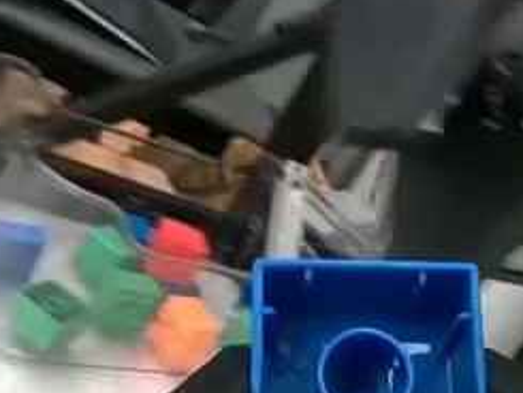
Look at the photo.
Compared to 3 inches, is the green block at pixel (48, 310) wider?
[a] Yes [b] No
[b] No

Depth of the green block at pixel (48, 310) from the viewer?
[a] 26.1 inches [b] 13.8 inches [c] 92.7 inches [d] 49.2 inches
[b] 13.8 inches

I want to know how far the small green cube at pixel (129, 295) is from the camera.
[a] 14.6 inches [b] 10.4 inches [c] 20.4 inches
[a] 14.6 inches

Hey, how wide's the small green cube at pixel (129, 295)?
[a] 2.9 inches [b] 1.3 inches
[b] 1.3 inches

